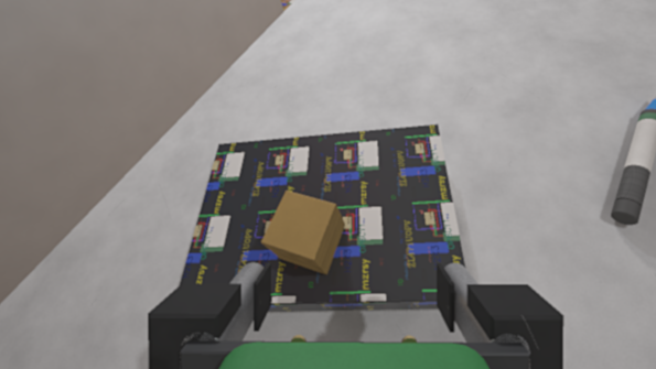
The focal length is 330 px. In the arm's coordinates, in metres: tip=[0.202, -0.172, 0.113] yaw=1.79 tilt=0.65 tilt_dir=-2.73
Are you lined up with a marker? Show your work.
Marker: pixel (638, 165)
Spot straight below the gripper: (374, 314)
Gap right in the image ≈ 0.223 m
Gap up in the image ≈ 0.103 m
Image right, in the arm's axes = (cos(yaw), sin(yaw)) = (cos(1.79), sin(1.79)) = (-0.217, 0.976)
Image up, in the arm's axes = (-sin(yaw), cos(yaw)) = (-0.976, -0.217)
Move = gap right * image right + gap up * image up = 0.223 * (-0.217, 0.976) + 0.103 * (-0.976, -0.217) = (-0.149, 0.195) m
New position = tip + move = (0.202, -0.172) + (-0.149, 0.195) = (0.053, 0.023) m
Length of the move = sqrt((-0.149)^2 + 0.195^2) = 0.245 m
Lined up (within 0.02 m)? 0.245 >= 0.02, so no
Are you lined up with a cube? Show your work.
Cube: pixel (304, 231)
Spot straight below the gripper: (374, 314)
Gap right in the image ≈ -0.039 m
Gap up in the image ≈ 0.041 m
Image right, in the arm's axes = (cos(yaw), sin(yaw)) = (cos(1.79), sin(1.79)) = (-0.217, 0.976)
Image up, in the arm's axes = (-sin(yaw), cos(yaw)) = (-0.976, -0.217)
Move = gap right * image right + gap up * image up = -0.039 * (-0.217, 0.976) + 0.041 * (-0.976, -0.217) = (-0.032, -0.047) m
New position = tip + move = (0.202, -0.172) + (-0.032, -0.047) = (0.170, -0.219) m
Length of the move = sqrt((-0.032)^2 + (-0.047)^2) = 0.057 m
Lined up (within 0.02 m)? 0.057 >= 0.02, so no
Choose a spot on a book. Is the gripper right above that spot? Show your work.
Book: pixel (370, 198)
Spot straight below the gripper: (374, 314)
Gap right in the image ≈ 0.004 m
Gap up in the image ≈ 0.081 m
Image right, in the arm's axes = (cos(yaw), sin(yaw)) = (cos(1.79), sin(1.79)) = (-0.217, 0.976)
Image up, in the arm's axes = (-sin(yaw), cos(yaw)) = (-0.976, -0.217)
Move = gap right * image right + gap up * image up = 0.004 * (-0.217, 0.976) + 0.081 * (-0.976, -0.217) = (-0.080, -0.014) m
New position = tip + move = (0.202, -0.172) + (-0.080, -0.014) = (0.122, -0.186) m
Length of the move = sqrt((-0.080)^2 + (-0.014)^2) = 0.081 m
Lined up (within 0.02 m)? 0.081 >= 0.02, so no
